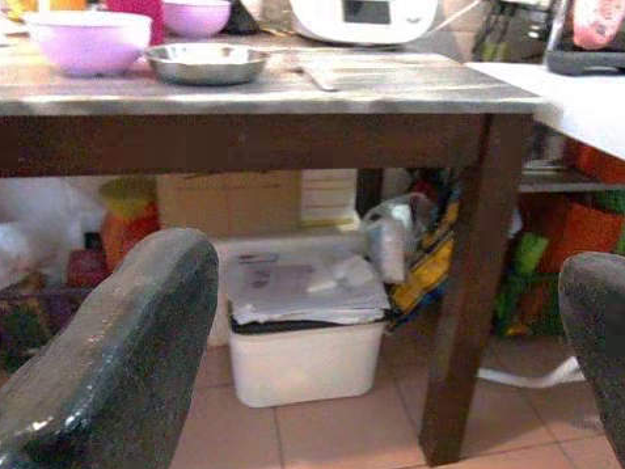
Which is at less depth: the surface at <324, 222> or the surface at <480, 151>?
surface at <480, 151>
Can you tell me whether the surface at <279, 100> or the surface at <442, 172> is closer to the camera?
surface at <279, 100>
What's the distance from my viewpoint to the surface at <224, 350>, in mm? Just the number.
1317
